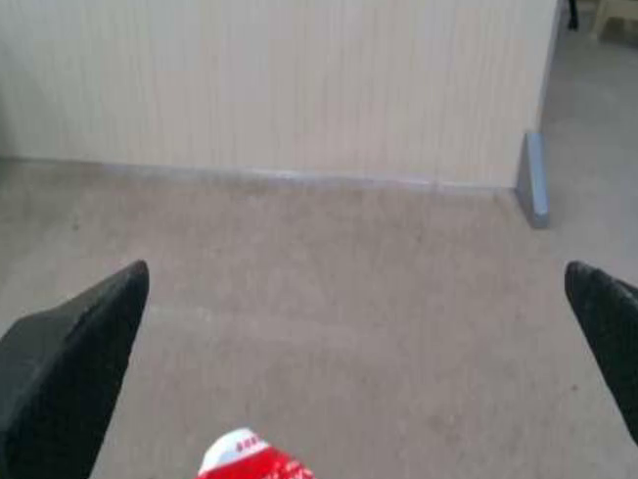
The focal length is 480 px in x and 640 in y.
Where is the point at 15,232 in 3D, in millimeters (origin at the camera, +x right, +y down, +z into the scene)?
(-585, -10, 910)

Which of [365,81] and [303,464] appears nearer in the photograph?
[303,464]

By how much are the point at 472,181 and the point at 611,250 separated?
311 mm

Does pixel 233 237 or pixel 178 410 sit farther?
pixel 233 237

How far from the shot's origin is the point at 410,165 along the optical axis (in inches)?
44.13

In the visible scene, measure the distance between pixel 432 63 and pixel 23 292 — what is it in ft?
2.77

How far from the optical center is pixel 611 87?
73.76 inches

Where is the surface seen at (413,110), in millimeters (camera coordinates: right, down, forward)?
(208, -214, 1074)

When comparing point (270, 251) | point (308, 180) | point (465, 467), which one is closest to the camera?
point (465, 467)

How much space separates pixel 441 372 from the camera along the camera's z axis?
2.159ft

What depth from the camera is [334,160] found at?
44.18 inches

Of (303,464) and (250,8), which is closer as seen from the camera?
(303,464)

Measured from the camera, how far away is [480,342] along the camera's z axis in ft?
2.34

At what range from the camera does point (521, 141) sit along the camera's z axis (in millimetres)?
1091

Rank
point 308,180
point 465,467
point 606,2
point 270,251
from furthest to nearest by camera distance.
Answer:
point 606,2 > point 308,180 > point 270,251 > point 465,467

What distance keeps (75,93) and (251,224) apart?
0.49 metres

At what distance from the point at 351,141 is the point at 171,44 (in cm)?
42.3

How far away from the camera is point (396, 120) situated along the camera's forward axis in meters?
1.08

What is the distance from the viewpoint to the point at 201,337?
701 mm

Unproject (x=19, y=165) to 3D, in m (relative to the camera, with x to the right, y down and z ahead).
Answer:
(-0.709, -0.131, 1.123)

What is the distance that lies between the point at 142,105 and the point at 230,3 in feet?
0.89

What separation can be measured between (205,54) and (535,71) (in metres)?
0.71

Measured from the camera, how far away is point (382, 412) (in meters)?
0.60
